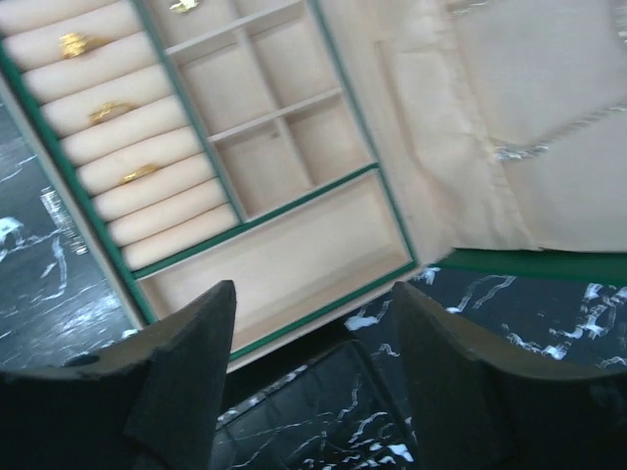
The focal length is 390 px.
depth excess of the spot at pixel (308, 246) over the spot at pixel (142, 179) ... 0.045 metres
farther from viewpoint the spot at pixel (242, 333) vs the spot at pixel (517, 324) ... The spot at pixel (517, 324)
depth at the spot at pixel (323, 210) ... 0.242 metres
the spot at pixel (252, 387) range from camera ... 0.214 metres
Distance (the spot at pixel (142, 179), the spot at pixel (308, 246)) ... 0.103 metres
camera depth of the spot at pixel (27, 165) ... 0.235 metres
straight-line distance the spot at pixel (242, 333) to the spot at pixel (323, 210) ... 0.091 metres
